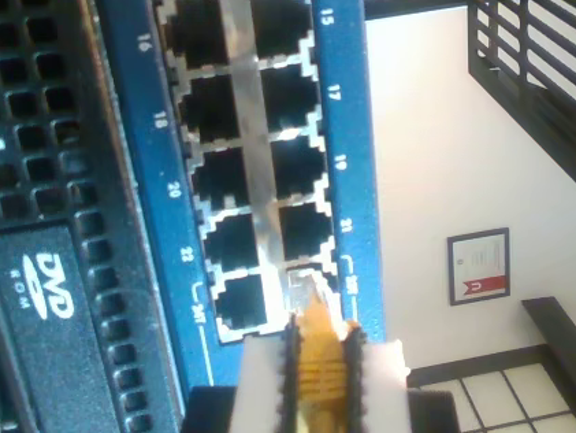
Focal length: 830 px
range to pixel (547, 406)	416.2 centimetres
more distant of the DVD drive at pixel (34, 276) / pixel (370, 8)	pixel (370, 8)
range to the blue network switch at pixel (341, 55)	14.5 centimetres
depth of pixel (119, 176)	14.0 centimetres
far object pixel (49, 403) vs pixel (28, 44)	pixel (49, 403)
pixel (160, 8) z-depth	13.7 centimetres
